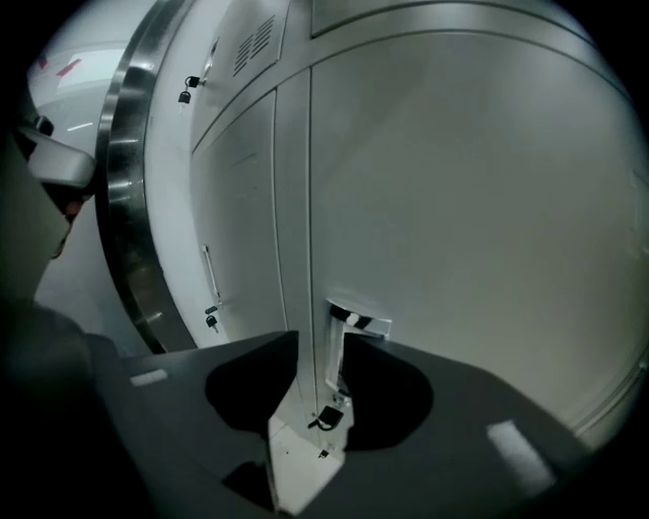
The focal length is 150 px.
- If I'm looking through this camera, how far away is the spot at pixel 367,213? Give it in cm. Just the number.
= 6.6
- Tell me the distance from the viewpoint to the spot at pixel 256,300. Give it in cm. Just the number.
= 15.8
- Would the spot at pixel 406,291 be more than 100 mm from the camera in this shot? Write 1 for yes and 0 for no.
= 0
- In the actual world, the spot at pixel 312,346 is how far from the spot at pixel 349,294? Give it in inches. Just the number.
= 2.8
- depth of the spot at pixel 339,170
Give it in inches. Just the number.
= 2.6
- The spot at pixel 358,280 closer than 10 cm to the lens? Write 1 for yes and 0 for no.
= 1
